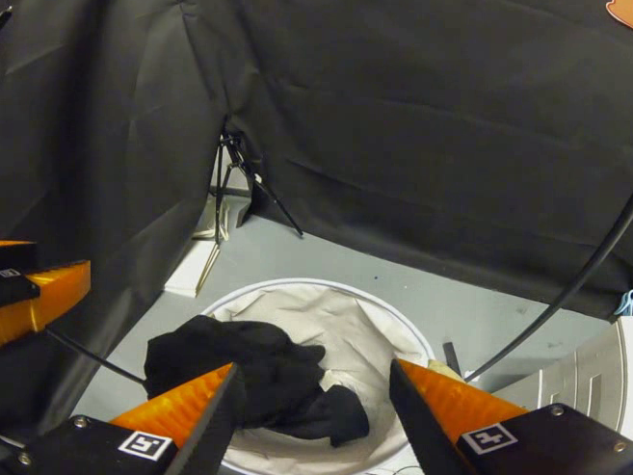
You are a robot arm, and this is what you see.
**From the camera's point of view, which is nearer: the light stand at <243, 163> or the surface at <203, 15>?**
the surface at <203, 15>

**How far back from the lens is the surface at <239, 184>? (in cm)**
109.8 cm

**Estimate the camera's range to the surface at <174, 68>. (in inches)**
28.7 in

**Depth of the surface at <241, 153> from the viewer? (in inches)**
39.3 in

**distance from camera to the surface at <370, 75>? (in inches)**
26.8 in

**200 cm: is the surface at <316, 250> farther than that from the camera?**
no

